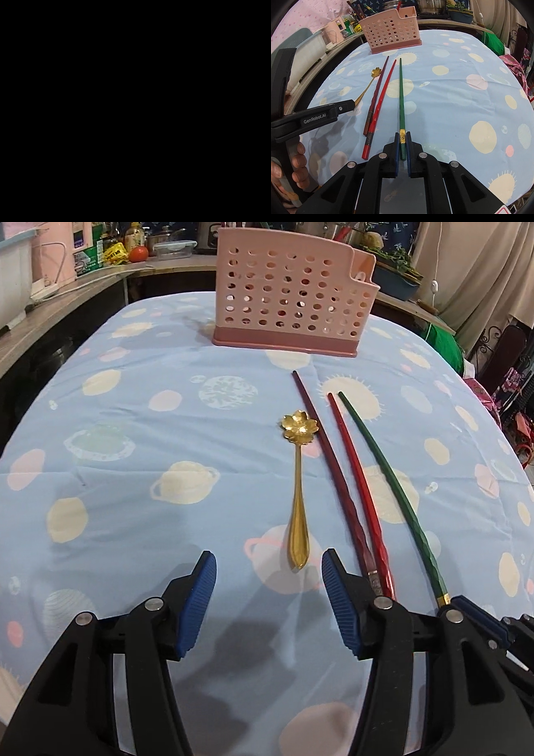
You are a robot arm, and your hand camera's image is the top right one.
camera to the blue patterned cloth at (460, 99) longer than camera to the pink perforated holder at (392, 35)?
No.
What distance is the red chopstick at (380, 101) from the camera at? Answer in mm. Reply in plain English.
From the viewpoint of this photo, the red chopstick at (380, 101) is 170 millimetres away.
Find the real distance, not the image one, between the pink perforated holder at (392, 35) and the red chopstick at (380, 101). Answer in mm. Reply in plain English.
The distance from the pink perforated holder at (392, 35) to the red chopstick at (380, 101) is 239 millimetres.
